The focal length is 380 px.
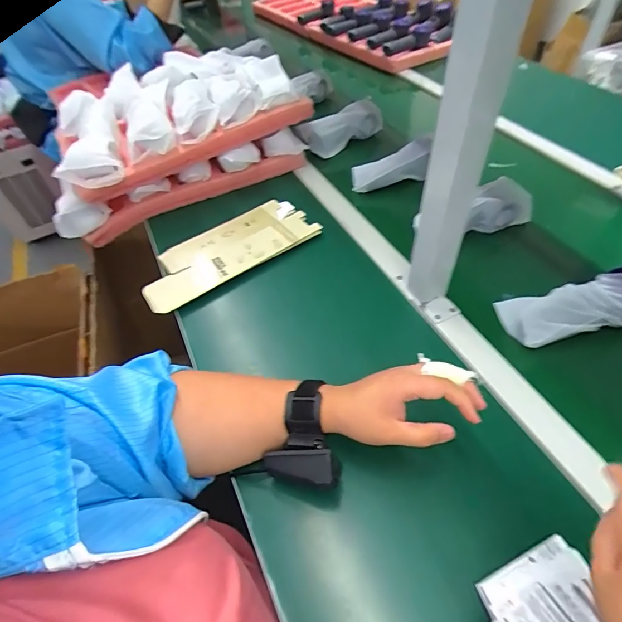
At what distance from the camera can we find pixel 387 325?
609 mm

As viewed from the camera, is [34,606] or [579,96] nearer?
[34,606]

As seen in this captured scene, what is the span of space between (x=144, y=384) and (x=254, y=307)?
0.27m

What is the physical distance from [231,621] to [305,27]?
1507 millimetres

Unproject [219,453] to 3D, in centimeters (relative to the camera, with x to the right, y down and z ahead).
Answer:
(-9.0, 14.0, 37.9)

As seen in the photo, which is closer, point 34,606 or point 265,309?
point 34,606

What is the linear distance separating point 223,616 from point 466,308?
48.5 cm

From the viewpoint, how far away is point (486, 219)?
596mm

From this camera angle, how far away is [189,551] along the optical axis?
0.26 m

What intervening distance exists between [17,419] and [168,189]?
0.59m

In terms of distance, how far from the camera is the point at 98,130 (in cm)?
63.4

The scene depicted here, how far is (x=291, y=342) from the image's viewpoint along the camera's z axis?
627 mm

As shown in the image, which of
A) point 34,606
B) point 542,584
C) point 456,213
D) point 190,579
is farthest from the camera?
point 456,213

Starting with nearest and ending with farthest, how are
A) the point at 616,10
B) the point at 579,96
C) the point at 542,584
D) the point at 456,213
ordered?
1. the point at 542,584
2. the point at 456,213
3. the point at 579,96
4. the point at 616,10

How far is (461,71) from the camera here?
317mm

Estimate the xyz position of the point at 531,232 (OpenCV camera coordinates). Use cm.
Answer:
(35.5, -12.6, 61.9)

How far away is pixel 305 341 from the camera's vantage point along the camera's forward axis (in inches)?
24.69

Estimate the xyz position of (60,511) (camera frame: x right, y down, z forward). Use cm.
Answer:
(-12.2, 9.7, 18.7)

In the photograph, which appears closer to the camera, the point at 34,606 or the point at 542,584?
the point at 34,606

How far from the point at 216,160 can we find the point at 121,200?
0.18 meters

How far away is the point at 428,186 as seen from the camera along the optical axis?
0.41m

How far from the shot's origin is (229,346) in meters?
0.60

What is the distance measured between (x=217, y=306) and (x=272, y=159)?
333 mm
